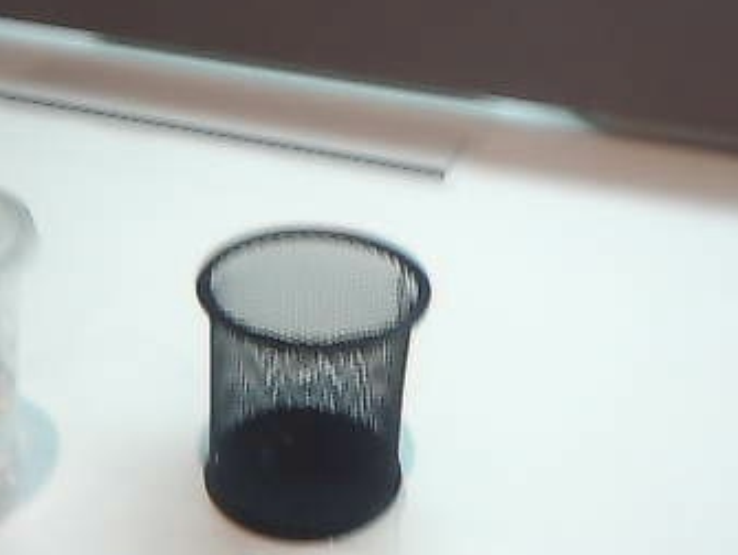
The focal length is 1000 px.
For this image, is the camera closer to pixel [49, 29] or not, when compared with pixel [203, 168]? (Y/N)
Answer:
N
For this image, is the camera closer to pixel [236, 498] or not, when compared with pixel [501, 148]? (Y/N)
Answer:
Y
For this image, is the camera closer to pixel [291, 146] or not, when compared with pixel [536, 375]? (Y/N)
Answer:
N
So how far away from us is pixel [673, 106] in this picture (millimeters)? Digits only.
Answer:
779
